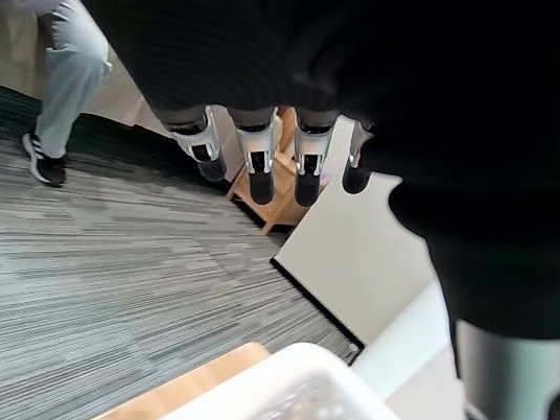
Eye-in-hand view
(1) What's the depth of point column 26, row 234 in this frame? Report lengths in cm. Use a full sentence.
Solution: Looking through the camera, point column 26, row 234 is about 99.3 cm away.
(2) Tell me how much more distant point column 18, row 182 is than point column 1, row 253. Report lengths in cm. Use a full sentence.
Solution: Taking point column 1, row 253 as the reference, point column 18, row 182 is farther away by 22.3 cm.
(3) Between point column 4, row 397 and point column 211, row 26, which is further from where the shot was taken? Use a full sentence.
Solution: In this photo, of point column 211, row 26 and point column 4, row 397, the more distant one is point column 4, row 397.
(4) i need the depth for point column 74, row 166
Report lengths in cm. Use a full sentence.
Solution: Relative to the camera, point column 74, row 166 sits at a depth of 136.1 cm.
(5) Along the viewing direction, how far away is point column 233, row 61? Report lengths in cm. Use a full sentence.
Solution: The picture puts point column 233, row 61 at a depth of 7.0 cm.
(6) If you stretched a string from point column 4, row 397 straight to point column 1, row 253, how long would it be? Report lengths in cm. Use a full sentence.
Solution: Between point column 4, row 397 and point column 1, row 253, the distance is 40.3 cm.
